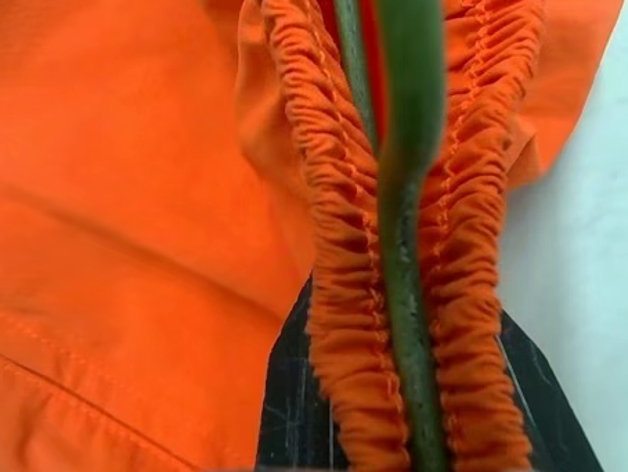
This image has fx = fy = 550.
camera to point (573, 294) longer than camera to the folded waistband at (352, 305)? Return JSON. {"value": true}
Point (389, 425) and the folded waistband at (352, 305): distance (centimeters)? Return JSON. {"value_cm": 1.4}
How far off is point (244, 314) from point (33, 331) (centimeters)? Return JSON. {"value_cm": 4.7}
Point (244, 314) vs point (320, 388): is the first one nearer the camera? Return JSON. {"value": false}
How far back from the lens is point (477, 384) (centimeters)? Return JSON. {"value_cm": 6.1}
